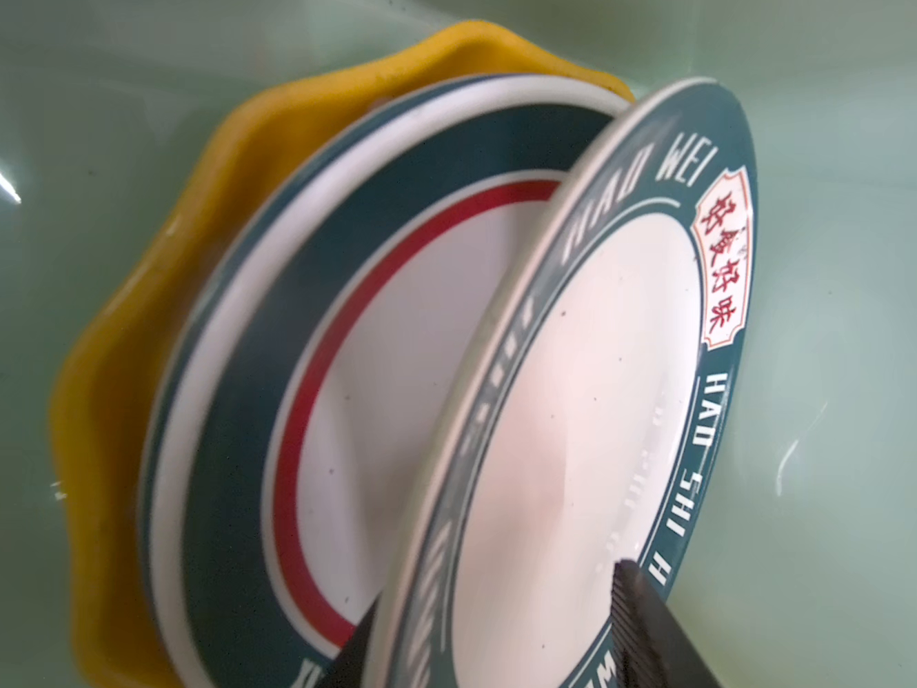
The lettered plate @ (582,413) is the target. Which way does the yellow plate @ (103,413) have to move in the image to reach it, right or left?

right

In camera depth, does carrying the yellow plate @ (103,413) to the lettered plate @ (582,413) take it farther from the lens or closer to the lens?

farther

